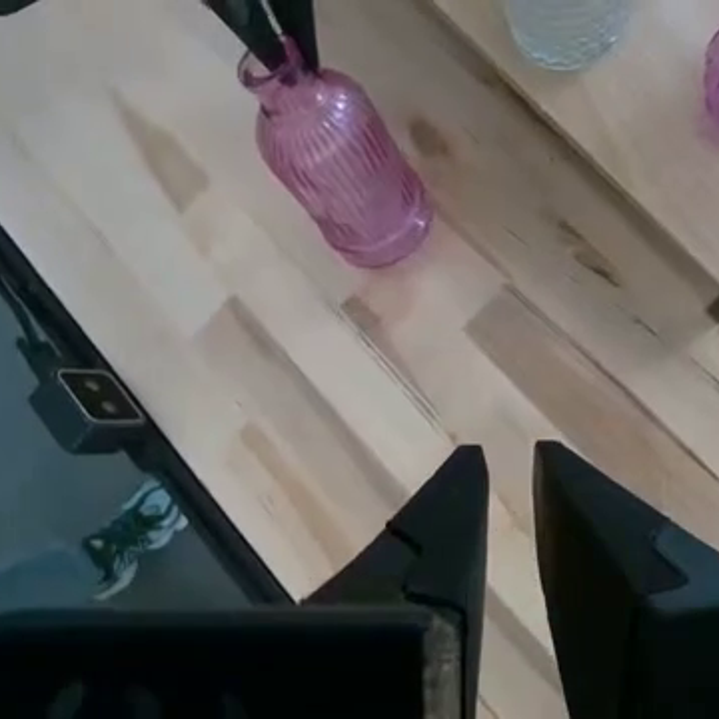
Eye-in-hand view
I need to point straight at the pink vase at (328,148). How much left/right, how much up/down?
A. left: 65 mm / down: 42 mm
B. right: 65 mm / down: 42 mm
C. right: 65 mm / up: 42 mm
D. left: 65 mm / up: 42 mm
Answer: D.
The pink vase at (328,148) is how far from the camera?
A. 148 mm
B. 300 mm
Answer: B.
